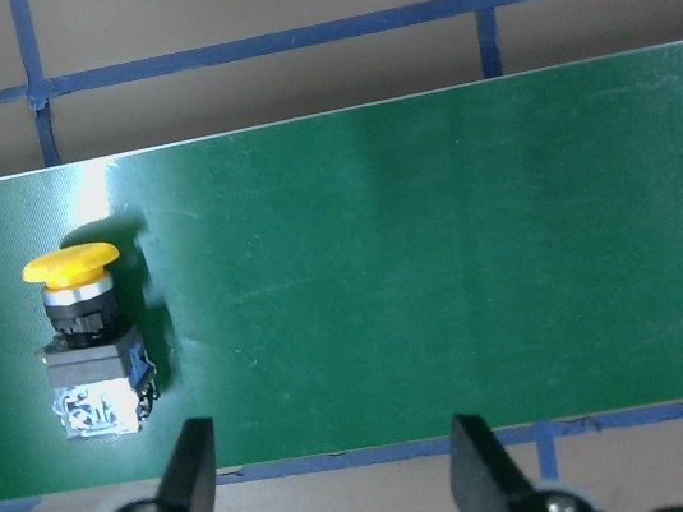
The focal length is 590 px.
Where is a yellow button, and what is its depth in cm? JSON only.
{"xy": [73, 267], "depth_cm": 24.8}
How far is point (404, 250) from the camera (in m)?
0.257
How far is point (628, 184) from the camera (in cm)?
24.7
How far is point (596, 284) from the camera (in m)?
0.253
